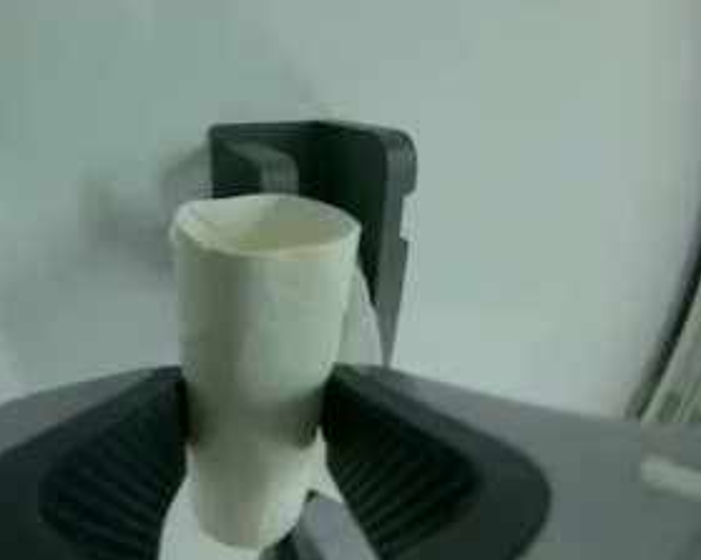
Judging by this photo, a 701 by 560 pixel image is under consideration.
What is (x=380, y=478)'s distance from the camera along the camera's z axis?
0.339 ft

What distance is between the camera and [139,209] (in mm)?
223

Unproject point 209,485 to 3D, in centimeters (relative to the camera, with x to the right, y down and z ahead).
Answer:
(-4.2, 7.0, 11.8)

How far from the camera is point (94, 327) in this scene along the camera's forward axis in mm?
242

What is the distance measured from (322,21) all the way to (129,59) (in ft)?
0.454

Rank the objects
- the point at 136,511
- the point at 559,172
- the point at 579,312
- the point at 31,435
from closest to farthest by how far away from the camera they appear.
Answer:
the point at 31,435, the point at 136,511, the point at 559,172, the point at 579,312

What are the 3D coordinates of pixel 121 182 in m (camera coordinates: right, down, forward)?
(-0.147, -0.059, 0.210)

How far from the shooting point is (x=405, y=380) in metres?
0.110

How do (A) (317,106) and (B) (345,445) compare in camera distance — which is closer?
(B) (345,445)

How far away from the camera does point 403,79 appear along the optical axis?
0.277m

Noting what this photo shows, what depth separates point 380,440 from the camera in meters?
0.101

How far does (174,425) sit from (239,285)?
0.053 m

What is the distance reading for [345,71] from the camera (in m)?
0.251

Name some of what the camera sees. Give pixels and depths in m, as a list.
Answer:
- empty cardboard tube (260, 307): 0.090 m
- black holder (320, 159): 0.259 m

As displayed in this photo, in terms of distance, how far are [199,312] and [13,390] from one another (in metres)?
0.275

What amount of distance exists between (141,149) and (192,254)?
171 mm

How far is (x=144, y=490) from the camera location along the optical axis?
0.094 m

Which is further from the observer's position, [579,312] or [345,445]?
[579,312]
